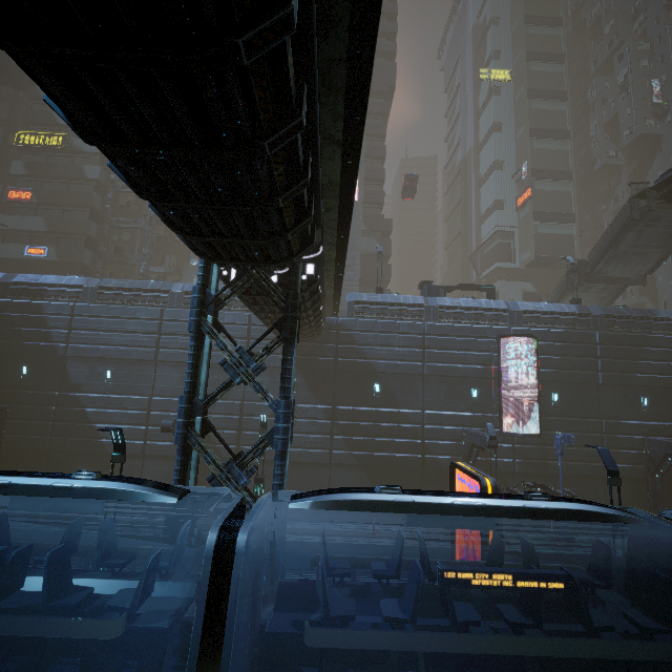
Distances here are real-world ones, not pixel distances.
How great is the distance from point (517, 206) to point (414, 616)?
171 ft

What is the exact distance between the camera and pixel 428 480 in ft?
71.6

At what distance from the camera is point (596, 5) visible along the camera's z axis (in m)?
55.1

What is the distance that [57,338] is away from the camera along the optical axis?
22.5m

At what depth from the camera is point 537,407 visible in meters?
22.7

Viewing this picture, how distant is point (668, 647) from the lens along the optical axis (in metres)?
4.91

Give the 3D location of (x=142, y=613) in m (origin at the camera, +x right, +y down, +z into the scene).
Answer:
(-3.12, 4.47, 5.41)

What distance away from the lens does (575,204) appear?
43156 mm

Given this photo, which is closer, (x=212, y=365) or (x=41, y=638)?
(x=41, y=638)

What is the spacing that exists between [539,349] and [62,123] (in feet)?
165

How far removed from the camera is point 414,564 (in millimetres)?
5578

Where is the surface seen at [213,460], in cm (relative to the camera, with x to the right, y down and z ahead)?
(-318, 324, 874)

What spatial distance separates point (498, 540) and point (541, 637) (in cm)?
182

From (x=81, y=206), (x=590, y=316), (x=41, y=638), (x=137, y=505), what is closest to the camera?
(x=41, y=638)

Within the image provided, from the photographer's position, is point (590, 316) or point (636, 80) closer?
point (590, 316)

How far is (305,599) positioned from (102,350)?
883 inches

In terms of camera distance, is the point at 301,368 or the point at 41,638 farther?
the point at 301,368

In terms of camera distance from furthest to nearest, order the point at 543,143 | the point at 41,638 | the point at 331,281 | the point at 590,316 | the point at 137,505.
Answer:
the point at 543,143, the point at 590,316, the point at 137,505, the point at 331,281, the point at 41,638

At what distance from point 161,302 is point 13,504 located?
60.3 feet

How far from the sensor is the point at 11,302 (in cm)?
2275

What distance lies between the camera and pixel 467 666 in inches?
271

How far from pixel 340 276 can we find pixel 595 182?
61.1 meters

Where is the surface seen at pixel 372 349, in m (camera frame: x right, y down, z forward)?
(2.46, 0.89, 22.86)
